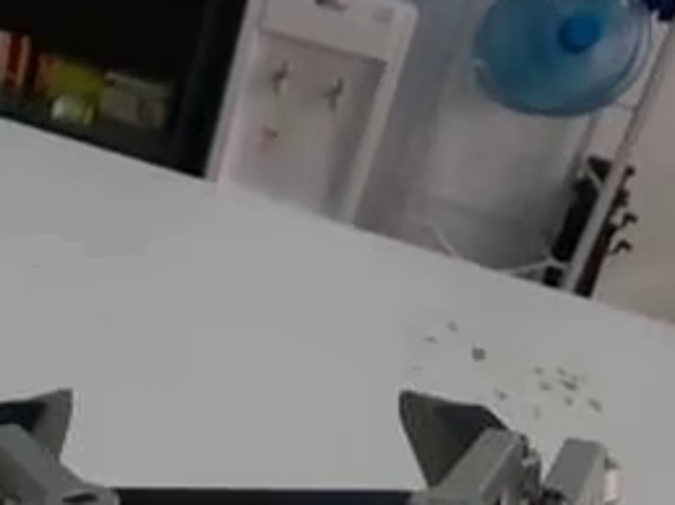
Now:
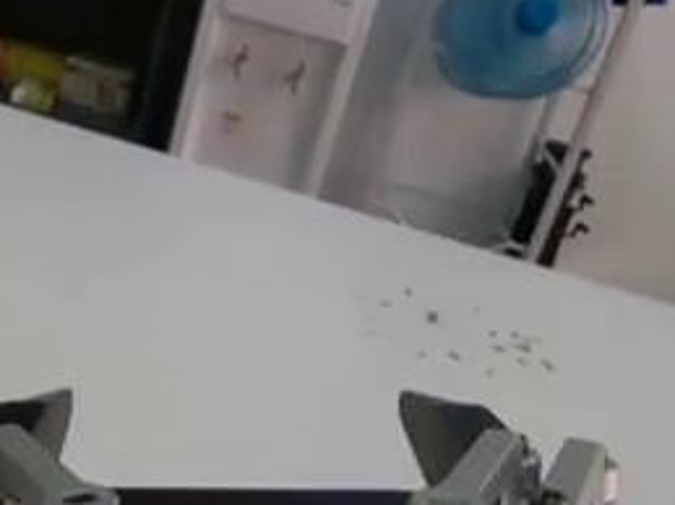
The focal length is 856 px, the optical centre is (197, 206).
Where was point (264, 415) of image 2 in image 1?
[303, 455]
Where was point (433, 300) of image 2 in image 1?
[475, 334]
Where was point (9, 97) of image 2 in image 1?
[49, 112]
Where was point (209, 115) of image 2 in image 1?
[248, 131]
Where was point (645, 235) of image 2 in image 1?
out of view
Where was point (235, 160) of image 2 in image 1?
[273, 176]
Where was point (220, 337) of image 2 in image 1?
[259, 373]
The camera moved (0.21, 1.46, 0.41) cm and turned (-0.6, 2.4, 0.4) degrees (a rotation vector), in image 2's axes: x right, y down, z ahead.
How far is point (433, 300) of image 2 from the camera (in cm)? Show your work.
In image 1: (475, 334)
Lens distortion: small
Corrected for the turn = (475, 334) rotated by (0.6, -2.4, -0.4) degrees = (436, 322)
Disparity in y = 322 - 300 = 22 px
Pixels from centre = 322 - 206 = 116 px
Depth = (focal length * move down - pixels from centre * move ahead) / disparity = (856 * 1.46 - 116 * 0.41) / 22 = (1249.76 - 47.56) / 22 = 1202.2 / 22 = 54.6 cm
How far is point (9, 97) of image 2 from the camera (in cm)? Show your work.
In image 1: (49, 112)
Lens distortion: small
Corrected for the turn = (49, 112) rotated by (0.6, -2.4, -0.4) degrees = (11, 103)
Disparity in y = 103 - 97 = 6 px, too small to triangulate
Depth ~ 181.6 cm
